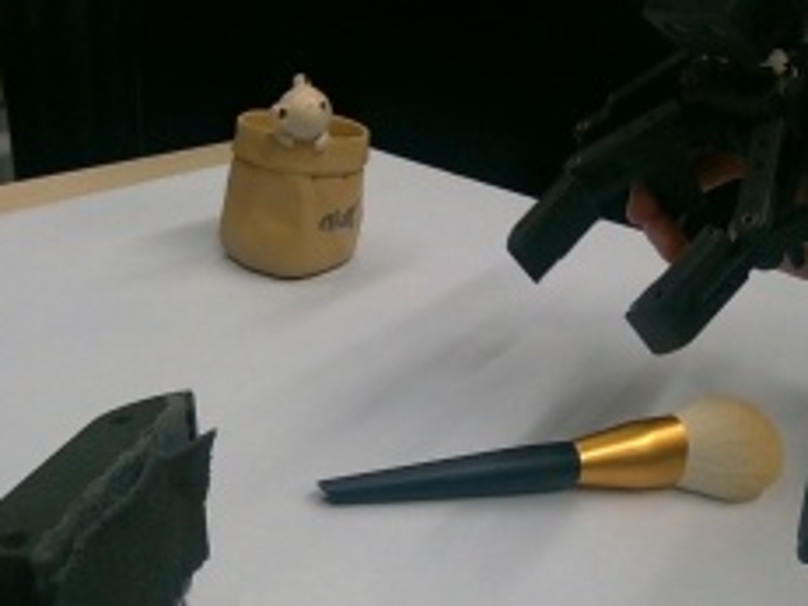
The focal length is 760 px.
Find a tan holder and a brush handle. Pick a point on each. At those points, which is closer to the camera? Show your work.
Tan holder: pixel (295, 183), depth ~ 40.2 cm
Brush handle: pixel (536, 467), depth ~ 28.9 cm
Comparison: 28.9 < 40.2
Answer: brush handle
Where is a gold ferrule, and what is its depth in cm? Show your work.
Location: (634, 453)
Edges: (630, 423), (635, 490)
Apparent size = sqrt((635 - 630)**2 + (490 - 423)**2) = 67 px
Actual size ~ 2.6 cm
Distance from the camera = focal length * actual size / apparent size = 760 * 2.6 / 67 = 29.5 cm
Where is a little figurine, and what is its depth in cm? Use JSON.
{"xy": [299, 113], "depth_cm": 37.9}
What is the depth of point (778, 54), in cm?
25.1
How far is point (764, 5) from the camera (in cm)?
23.7
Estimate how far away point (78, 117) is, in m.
1.66
